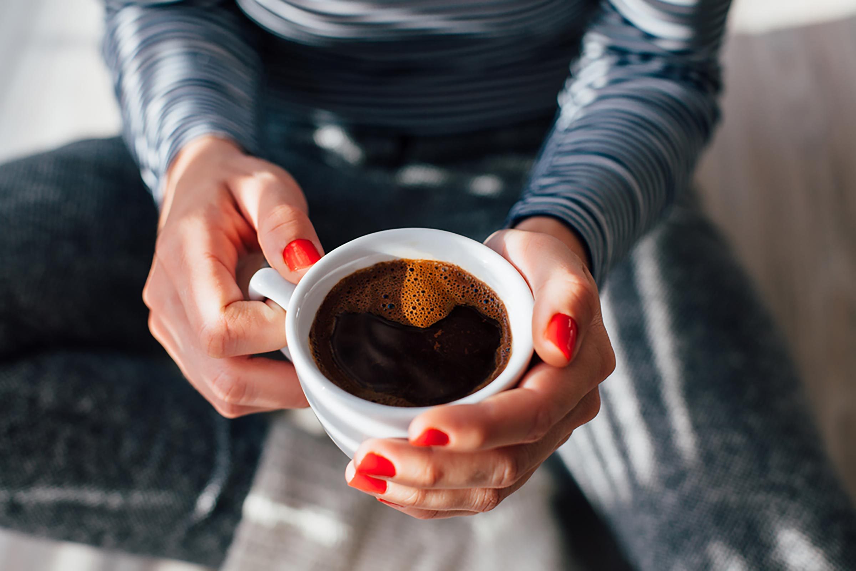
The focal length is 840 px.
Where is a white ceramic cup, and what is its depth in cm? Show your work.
Position in the image: (367, 253)
Opposite edges: (288, 356), (521, 276)
Apparent span = √((521 - 288)² + (356 - 276)²) = 246 px
Physical span ≈ 9.2 cm
Distance = focal length · physical span / apparent span = 840 · 9.2 / 246 = 31.4 cm
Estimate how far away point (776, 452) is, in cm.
45.3
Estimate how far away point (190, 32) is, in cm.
45.2
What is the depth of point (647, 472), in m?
0.470
